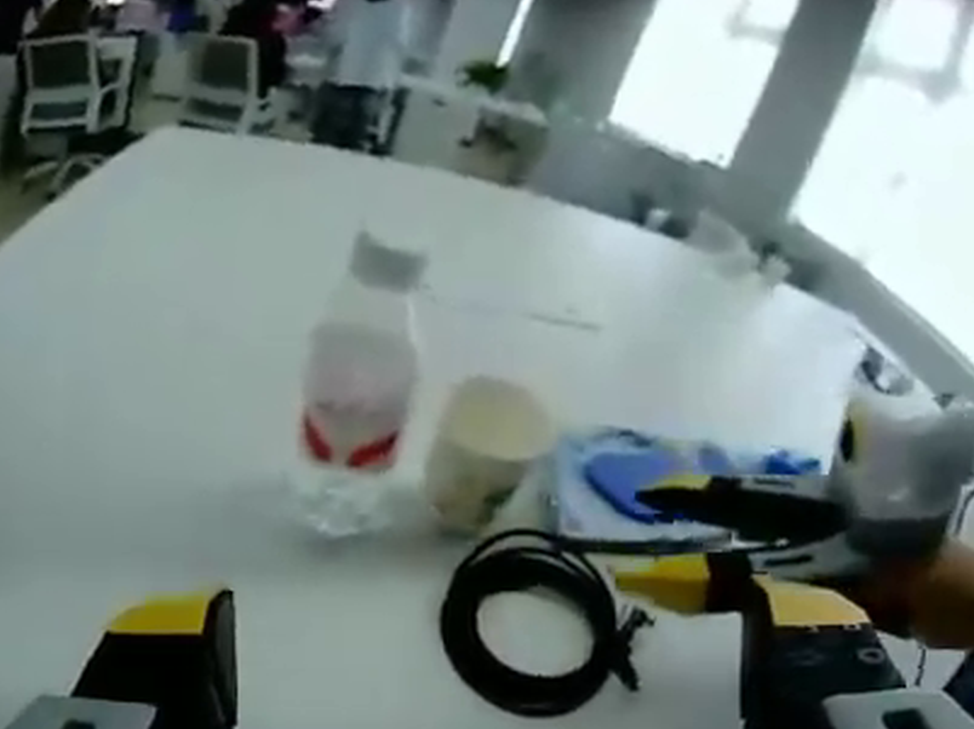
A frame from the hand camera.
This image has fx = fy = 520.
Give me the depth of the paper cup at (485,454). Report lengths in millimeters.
264 millimeters

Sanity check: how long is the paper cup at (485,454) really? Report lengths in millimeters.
92 millimeters

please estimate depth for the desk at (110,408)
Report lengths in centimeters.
29.0 centimeters

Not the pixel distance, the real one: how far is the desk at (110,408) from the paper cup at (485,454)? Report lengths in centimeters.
25.9 centimeters

